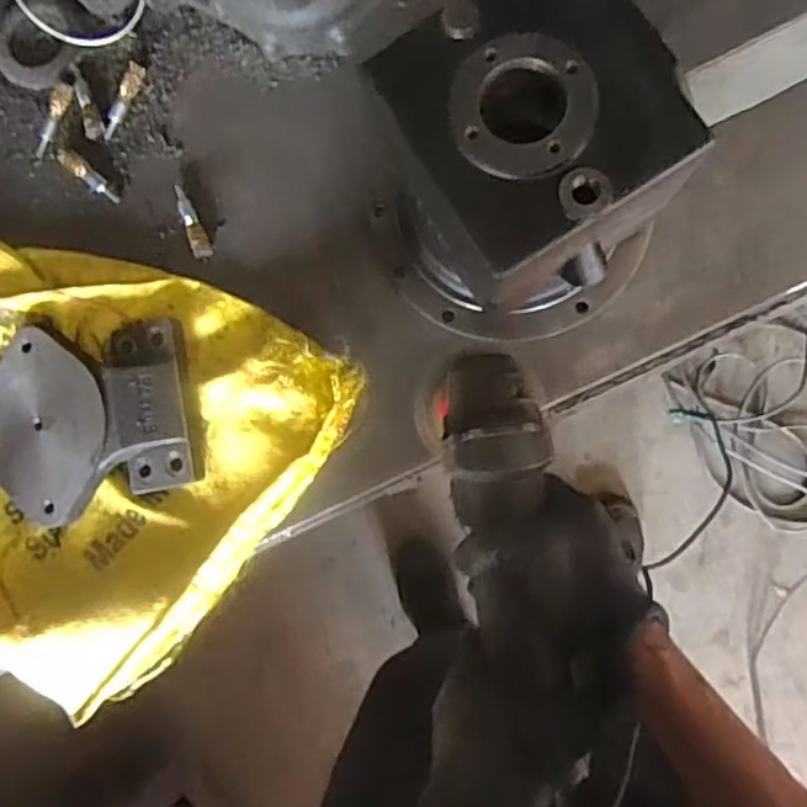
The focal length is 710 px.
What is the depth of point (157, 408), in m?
0.592
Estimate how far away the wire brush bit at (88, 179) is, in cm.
65.5
